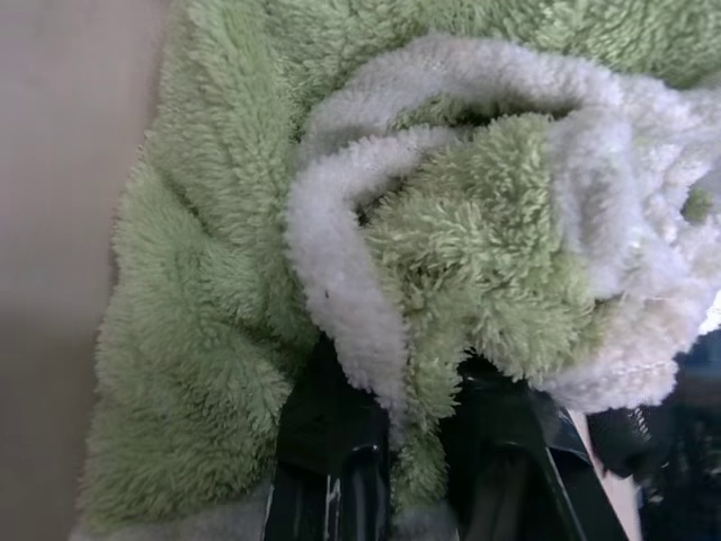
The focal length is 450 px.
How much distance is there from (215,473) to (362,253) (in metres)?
0.04

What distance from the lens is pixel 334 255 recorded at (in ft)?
0.20

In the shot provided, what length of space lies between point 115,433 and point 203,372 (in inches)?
0.67

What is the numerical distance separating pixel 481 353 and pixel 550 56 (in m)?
0.04

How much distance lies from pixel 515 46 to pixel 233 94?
44 mm

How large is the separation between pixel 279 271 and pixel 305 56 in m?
0.04

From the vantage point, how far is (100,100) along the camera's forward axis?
0.08 metres

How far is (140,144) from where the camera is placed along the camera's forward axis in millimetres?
79

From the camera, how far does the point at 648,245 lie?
2.25 inches

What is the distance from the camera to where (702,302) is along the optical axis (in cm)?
6.0

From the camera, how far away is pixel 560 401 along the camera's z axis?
2.42 inches

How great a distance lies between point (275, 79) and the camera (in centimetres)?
7.4

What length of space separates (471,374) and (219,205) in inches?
1.88

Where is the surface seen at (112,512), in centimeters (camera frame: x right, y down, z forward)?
(-3.8, 3.8, 6.9)

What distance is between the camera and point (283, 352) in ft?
0.25

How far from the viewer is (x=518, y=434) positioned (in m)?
0.06

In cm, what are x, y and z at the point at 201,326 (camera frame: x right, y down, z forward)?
(-2.6, 0.9, 7.4)

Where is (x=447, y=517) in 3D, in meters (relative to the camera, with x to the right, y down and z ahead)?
(0.013, 0.036, 0.064)
